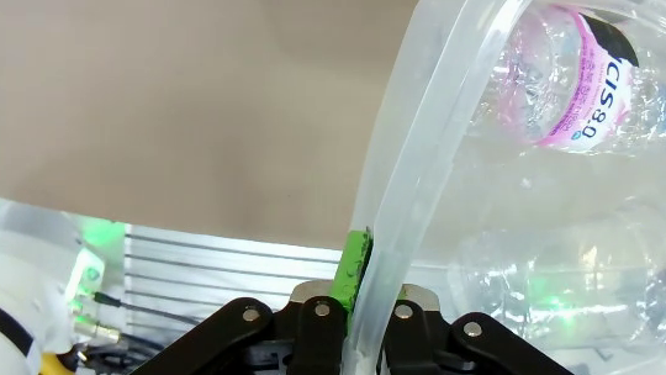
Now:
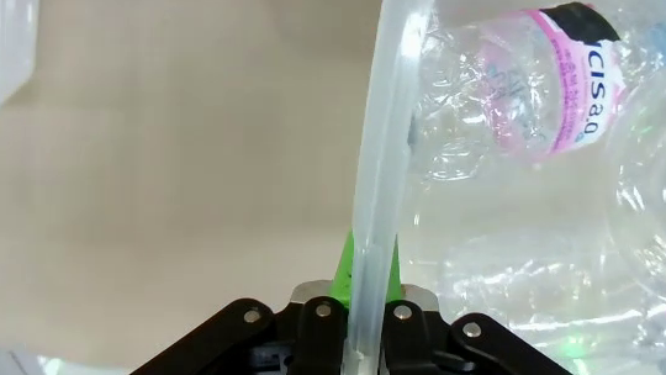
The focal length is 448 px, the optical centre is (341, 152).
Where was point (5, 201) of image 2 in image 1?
out of view
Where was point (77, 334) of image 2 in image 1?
[14, 156]
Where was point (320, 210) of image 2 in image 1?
[344, 10]
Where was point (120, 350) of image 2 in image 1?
[62, 182]
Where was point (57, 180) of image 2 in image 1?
out of view
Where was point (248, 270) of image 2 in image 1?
[245, 76]
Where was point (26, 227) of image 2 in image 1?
out of view
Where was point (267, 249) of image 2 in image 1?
[273, 50]
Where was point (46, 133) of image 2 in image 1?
out of view
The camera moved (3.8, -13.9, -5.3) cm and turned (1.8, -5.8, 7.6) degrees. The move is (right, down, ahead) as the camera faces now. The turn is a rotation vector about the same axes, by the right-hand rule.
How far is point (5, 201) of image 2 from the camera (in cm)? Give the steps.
In image 1: out of view, so can't triangulate
Depth ~ 31.3 cm
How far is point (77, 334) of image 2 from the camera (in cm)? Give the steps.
In image 1: (14, 156)
Lens distortion: too large to triangulate
Depth ~ 36.9 cm
